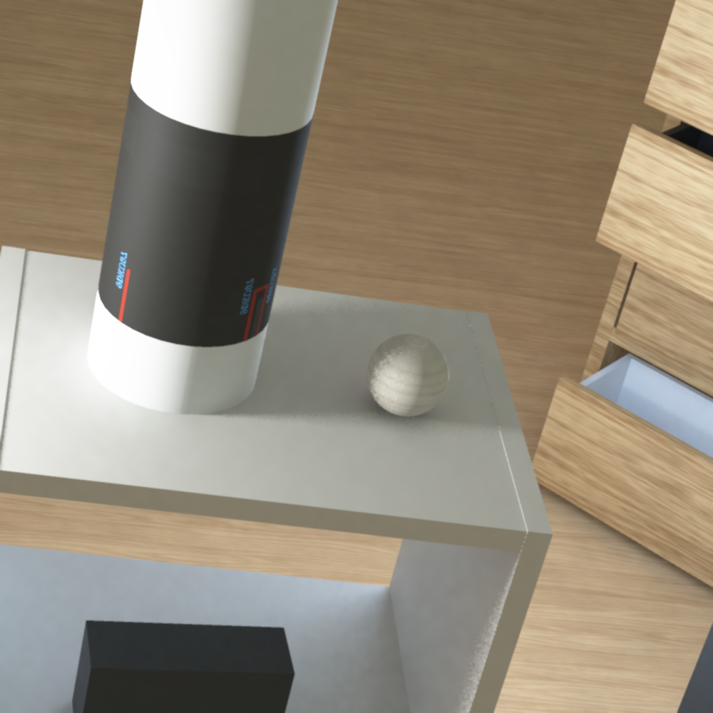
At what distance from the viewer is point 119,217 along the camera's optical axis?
88.1cm

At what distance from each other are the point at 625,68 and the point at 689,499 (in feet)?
5.09

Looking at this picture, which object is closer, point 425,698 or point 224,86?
point 224,86

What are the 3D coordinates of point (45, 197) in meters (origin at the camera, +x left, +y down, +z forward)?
(0.415, -0.212, 2.440)

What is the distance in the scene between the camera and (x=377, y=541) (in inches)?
76.40

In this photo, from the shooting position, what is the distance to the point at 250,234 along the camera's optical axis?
0.87 meters

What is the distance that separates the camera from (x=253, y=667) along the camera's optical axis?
3.247ft

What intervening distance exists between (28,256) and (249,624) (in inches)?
10.48

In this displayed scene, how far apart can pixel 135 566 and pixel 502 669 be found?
0.962 ft

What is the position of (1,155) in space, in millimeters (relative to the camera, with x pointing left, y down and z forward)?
(489, -276, 2517)

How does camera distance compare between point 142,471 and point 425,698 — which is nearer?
point 142,471

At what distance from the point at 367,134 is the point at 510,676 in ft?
4.08

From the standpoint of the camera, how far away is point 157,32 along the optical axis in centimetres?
82.7

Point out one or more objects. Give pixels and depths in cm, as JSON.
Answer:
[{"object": "block", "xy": [182, 669], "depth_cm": 97.6}]

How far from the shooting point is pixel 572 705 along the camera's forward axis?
177.9 cm

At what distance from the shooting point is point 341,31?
319.5 centimetres

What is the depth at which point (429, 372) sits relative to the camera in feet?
3.06
